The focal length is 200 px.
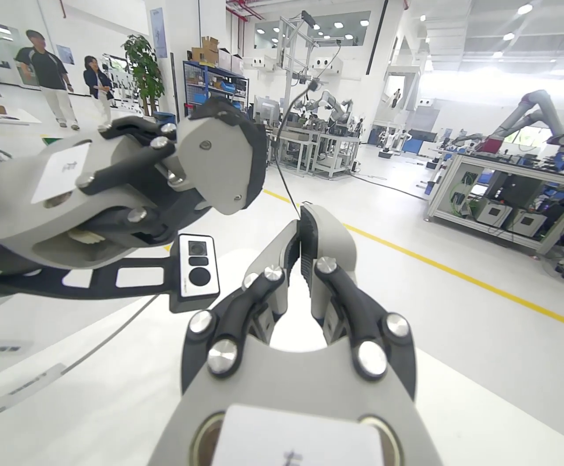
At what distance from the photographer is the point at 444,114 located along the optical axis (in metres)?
5.445

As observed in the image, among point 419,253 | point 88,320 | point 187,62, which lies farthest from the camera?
point 187,62

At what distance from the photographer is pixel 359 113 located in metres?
5.728

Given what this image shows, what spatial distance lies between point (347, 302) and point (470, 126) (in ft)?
23.353

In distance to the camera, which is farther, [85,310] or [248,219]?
[248,219]

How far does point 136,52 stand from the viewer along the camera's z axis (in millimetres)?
3924

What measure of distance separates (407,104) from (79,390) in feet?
24.169

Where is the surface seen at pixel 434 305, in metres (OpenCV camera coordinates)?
(0.976, 0.625, 1.408)

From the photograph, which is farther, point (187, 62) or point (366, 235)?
point (187, 62)

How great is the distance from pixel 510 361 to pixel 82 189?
1.860 m

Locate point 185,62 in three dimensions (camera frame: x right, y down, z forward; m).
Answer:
(-2.335, -3.206, 4.056)

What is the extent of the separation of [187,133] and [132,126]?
0.161 feet

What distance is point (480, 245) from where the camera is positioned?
2.363m

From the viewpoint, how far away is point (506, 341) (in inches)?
48.46

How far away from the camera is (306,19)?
3178 mm

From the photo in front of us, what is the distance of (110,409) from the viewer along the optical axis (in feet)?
0.759

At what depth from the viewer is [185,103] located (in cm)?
438.9
